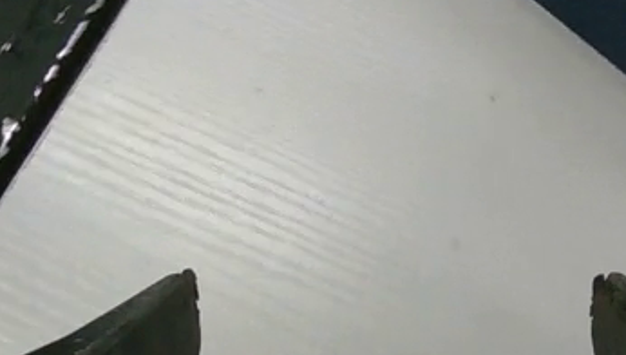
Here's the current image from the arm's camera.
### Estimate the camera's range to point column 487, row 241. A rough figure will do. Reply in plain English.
From where the picture was taken, point column 487, row 241 is about 30 cm away.

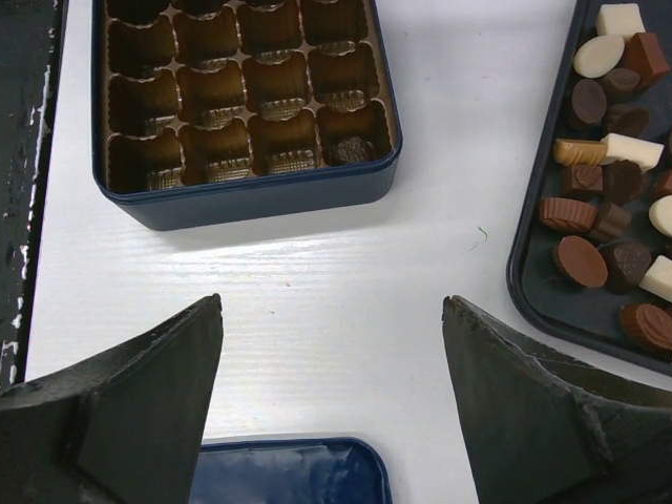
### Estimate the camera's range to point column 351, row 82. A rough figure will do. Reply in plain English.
From where the picture was taken, point column 351, row 82 is about 32 cm away.

